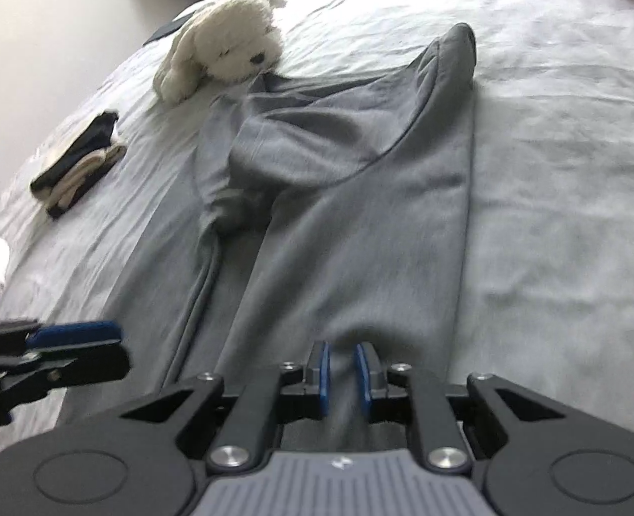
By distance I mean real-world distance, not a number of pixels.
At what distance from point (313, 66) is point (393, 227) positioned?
0.296m

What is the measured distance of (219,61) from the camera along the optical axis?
0.456m

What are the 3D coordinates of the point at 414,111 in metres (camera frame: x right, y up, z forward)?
(0.069, 0.107, 0.248)

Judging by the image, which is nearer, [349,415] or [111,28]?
[349,415]

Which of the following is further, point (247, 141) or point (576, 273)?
point (247, 141)

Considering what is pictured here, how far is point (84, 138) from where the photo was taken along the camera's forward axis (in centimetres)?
48.6

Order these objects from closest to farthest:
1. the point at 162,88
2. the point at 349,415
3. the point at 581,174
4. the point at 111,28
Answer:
the point at 349,415, the point at 581,174, the point at 162,88, the point at 111,28

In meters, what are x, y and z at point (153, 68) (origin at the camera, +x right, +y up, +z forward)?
(-0.463, 0.525, 0.867)

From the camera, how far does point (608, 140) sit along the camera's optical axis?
0.617 ft

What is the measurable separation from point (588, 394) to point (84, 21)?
7.675ft

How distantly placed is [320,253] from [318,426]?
0.100 m

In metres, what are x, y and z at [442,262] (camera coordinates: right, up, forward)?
(0.064, -0.002, 0.183)

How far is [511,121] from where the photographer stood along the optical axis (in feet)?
0.763

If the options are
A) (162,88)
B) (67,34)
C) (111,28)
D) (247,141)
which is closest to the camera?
(247,141)

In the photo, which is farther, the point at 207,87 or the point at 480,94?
the point at 207,87

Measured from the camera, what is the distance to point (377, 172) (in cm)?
22.8

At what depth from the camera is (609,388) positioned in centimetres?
11.5

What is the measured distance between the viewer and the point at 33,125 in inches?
52.20

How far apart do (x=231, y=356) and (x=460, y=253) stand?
0.132 meters

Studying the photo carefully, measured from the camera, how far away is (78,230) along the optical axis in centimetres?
39.3

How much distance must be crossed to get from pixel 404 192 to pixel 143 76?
92.4cm

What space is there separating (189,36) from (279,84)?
0.178 metres

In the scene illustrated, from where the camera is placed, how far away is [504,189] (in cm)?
20.0
